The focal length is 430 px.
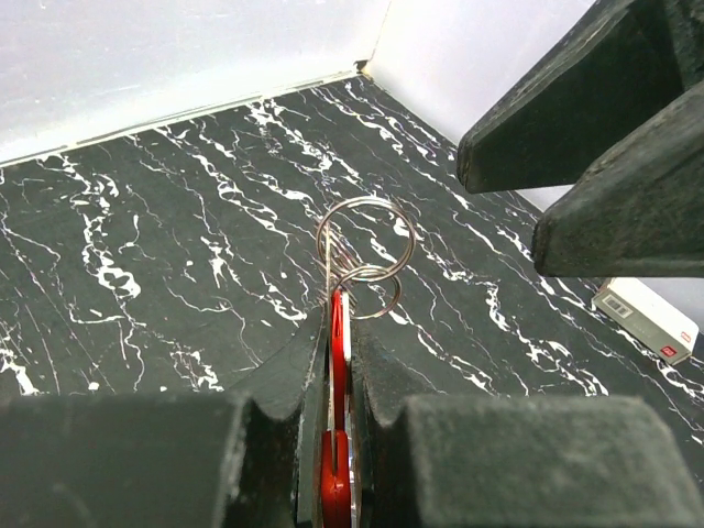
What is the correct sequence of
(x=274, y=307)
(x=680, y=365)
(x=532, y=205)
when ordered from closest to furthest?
(x=274, y=307) < (x=680, y=365) < (x=532, y=205)

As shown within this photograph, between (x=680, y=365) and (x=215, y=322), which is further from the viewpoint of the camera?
(x=680, y=365)

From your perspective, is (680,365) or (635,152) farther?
(680,365)

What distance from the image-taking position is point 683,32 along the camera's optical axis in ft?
0.32

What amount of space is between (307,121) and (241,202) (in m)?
0.20

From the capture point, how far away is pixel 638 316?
517 mm

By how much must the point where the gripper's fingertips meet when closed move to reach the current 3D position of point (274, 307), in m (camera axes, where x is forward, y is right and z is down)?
(0.258, -0.064, 0.019)

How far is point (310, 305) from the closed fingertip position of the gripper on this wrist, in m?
0.27

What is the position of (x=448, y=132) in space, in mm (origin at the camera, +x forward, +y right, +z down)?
(716, 174, -224)

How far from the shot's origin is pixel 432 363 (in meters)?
0.42

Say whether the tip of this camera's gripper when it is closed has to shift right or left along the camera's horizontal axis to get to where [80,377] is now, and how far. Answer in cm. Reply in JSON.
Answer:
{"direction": "left", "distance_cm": 19.5}

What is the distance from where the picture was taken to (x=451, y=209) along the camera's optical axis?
585 mm

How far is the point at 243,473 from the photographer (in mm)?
36

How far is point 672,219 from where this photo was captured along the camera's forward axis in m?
0.07

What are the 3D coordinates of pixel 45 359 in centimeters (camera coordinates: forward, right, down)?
(32.1, -22.5, 7.0)

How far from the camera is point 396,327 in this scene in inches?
17.08

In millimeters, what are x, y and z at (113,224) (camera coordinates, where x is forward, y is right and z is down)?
(414, -222, -41)

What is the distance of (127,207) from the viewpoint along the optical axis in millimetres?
432

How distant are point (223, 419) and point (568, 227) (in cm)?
6.3

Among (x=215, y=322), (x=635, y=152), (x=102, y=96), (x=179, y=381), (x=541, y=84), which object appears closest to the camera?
(x=635, y=152)

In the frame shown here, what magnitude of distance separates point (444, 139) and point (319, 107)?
210mm

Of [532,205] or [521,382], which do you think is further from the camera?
[532,205]

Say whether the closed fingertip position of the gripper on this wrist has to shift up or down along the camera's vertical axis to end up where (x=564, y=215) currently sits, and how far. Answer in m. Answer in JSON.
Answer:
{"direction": "up", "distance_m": 0.028}

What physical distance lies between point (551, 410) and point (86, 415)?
0.04 meters

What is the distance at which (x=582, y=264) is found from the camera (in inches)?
2.90

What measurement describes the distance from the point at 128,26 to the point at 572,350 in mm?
601

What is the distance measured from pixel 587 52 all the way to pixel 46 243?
0.43 meters
